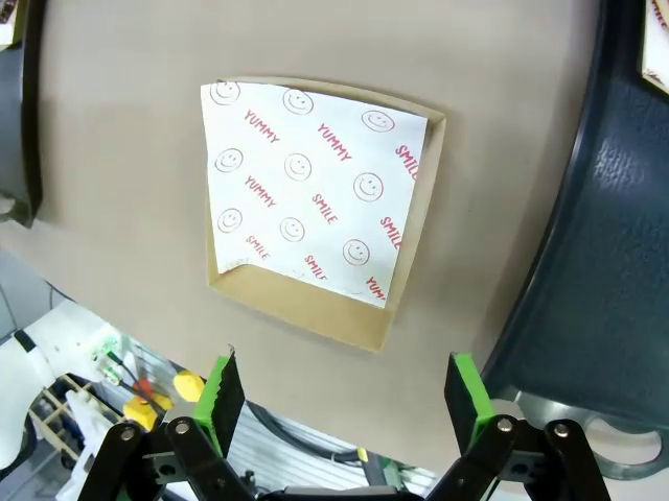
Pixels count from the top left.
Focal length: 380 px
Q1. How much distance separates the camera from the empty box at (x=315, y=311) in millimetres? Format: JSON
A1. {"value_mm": 242}

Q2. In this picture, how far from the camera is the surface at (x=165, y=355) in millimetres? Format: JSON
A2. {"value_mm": 357}

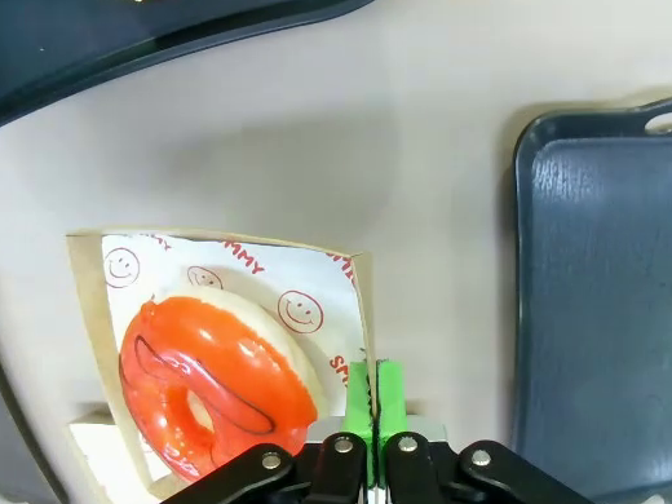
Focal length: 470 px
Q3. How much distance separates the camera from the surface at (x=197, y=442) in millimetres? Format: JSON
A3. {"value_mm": 161}

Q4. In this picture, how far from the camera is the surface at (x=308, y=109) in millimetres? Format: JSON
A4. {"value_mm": 283}

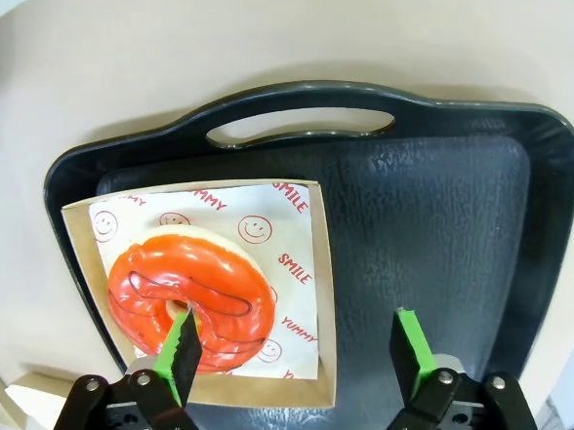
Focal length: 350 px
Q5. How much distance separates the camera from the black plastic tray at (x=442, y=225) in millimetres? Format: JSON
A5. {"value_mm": 178}

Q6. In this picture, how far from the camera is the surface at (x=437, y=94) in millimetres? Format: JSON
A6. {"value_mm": 156}

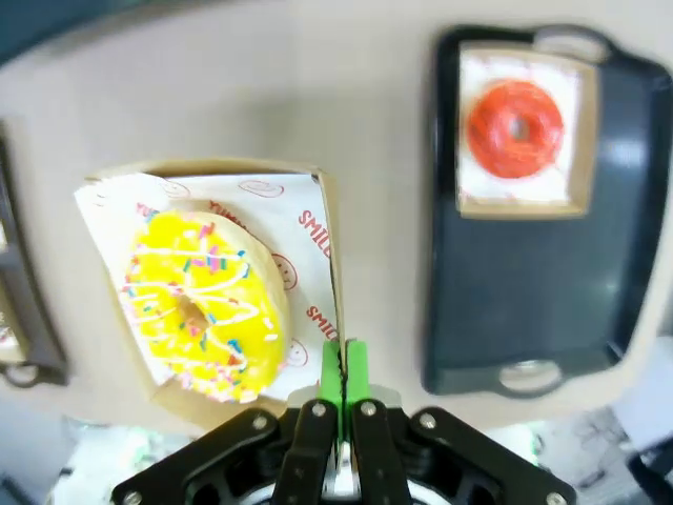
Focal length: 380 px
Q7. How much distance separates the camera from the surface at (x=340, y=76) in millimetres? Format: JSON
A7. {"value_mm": 300}

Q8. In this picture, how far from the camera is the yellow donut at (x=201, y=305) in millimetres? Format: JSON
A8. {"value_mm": 138}

